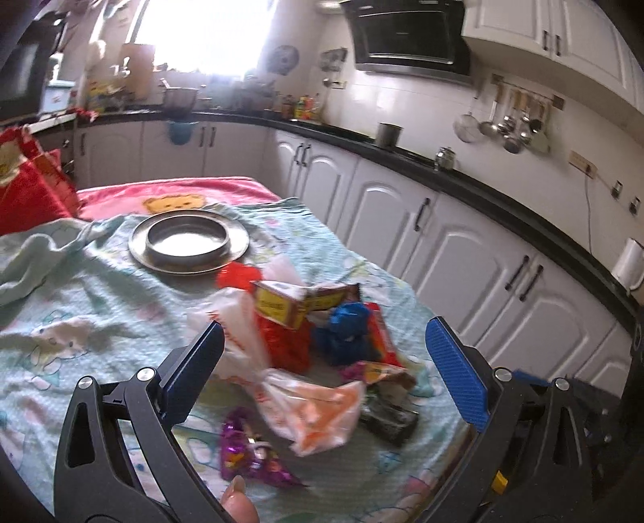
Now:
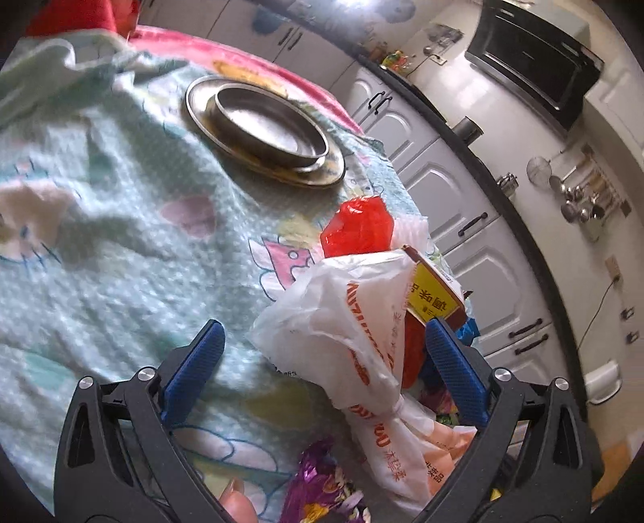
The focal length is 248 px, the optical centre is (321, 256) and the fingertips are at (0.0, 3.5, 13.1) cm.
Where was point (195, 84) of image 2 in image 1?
[133, 233]
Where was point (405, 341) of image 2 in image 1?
[261, 334]
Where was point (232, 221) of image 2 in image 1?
[170, 308]
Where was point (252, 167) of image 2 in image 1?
[178, 274]
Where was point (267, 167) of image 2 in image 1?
[188, 270]
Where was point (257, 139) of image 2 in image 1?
[176, 256]
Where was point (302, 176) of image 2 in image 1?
[214, 264]
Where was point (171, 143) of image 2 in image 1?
[129, 279]
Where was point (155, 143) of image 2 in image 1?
[121, 282]
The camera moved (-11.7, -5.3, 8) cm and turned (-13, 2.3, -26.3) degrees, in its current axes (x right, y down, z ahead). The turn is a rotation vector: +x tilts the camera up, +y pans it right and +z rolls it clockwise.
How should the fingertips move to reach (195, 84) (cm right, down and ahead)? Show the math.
Match in image 1: (133, 233)
Lens distortion: too large to triangulate
Depth by eye ≈ 18.5 cm
Right of the camera ≈ -13.0 cm
Down from the camera ≈ -17.7 cm
Offset = (right, down, depth) − fingertips = (-13.0, -17.7, 18.5) − (0.0, 3.5, 13.1) = (-13.0, -21.2, 5.4) cm
Would the fingertips close on that exact spot? no
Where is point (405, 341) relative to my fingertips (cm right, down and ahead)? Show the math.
Match in image 1: (261, 334)
Lens distortion: too large to triangulate
Depth by eye ≈ 14.0 cm
Right of the camera ≈ 5.2 cm
Down from the camera ≈ 5.3 cm
Offset = (right, down, depth) − fingertips = (5.2, 5.3, 14.0) − (0.0, 3.5, 13.1) = (5.2, 1.8, 0.9) cm
Would the fingertips close on that exact spot? no
